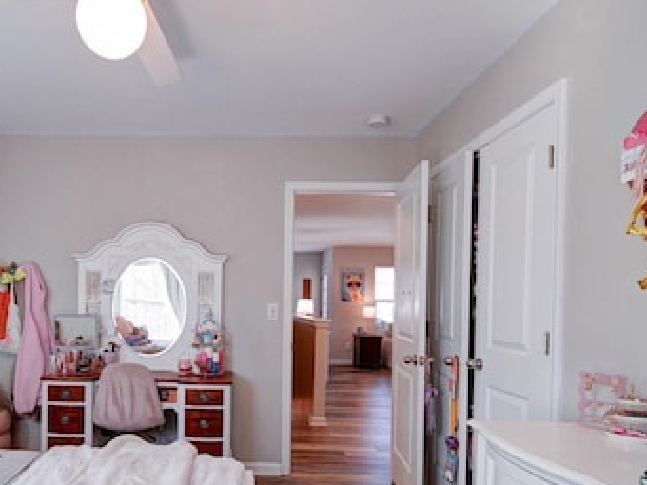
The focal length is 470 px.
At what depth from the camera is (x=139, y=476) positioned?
1.25 m

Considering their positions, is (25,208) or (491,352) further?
(25,208)

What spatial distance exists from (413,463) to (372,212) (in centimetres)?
400

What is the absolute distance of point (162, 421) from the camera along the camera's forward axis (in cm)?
273

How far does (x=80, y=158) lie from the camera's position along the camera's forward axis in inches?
131

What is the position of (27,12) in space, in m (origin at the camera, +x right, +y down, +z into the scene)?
(-1.28, -0.99, 1.95)

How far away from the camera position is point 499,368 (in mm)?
2437

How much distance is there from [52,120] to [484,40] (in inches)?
103

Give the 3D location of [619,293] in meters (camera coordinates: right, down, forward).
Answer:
(0.95, 0.20, 1.85)

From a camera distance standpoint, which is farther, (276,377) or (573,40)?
(276,377)

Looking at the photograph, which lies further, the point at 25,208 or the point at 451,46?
the point at 25,208

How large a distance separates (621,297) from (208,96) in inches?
89.0

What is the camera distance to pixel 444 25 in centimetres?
242

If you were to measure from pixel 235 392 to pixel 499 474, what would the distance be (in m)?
2.15

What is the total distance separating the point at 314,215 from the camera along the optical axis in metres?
6.64

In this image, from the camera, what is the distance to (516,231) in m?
2.42

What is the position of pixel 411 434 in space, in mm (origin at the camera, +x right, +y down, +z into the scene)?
(495, 1160, 2873)

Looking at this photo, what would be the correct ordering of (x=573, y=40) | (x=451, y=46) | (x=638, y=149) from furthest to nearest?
(x=451, y=46), (x=573, y=40), (x=638, y=149)

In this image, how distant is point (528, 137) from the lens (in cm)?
241

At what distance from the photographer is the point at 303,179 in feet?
11.9

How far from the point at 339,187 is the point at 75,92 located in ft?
6.20

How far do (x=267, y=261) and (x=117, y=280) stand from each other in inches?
44.6

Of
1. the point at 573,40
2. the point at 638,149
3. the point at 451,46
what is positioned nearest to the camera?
the point at 638,149
